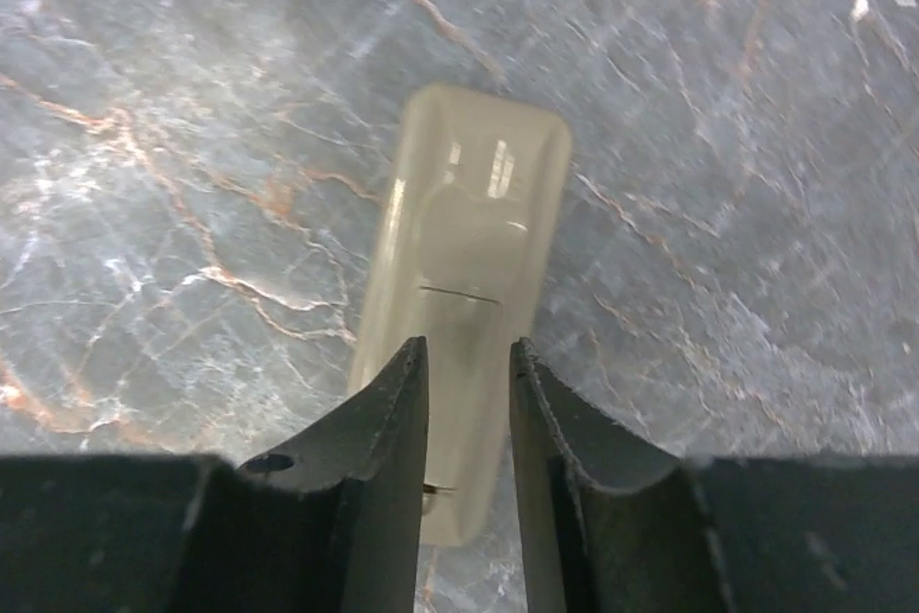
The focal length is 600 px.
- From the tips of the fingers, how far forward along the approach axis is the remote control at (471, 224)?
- The remote control at (471, 224): 0.036 metres.
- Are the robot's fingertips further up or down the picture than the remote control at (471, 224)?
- The robot's fingertips are further down in the picture.
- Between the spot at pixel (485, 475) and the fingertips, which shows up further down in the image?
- The spot at pixel (485, 475) is further down in the image.
